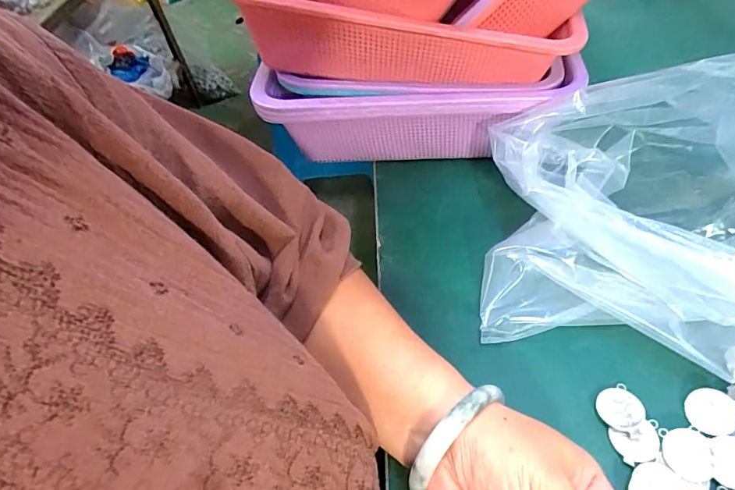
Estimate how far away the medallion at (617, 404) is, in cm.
29.3
